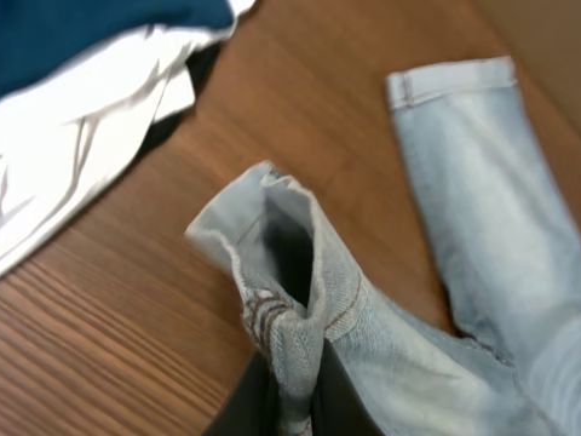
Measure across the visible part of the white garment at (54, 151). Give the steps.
True size ≈ 7.7 cm
Endpoints: (10, 95), (90, 198)
Apparent size = √((90 − 10)² + (198 − 95)²) = 130 px
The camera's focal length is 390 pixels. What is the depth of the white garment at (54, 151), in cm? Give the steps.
Distance from the camera = focal length × true size ÷ apparent size = 390 × 7.7 ÷ 130 = 23.1 cm
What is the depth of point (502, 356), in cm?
37.9
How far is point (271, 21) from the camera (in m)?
0.35
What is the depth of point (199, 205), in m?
0.30
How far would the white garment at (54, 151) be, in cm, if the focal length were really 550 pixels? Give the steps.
Distance from the camera = focal length × true size ÷ apparent size = 550 × 7.7 ÷ 130 = 32.6 cm
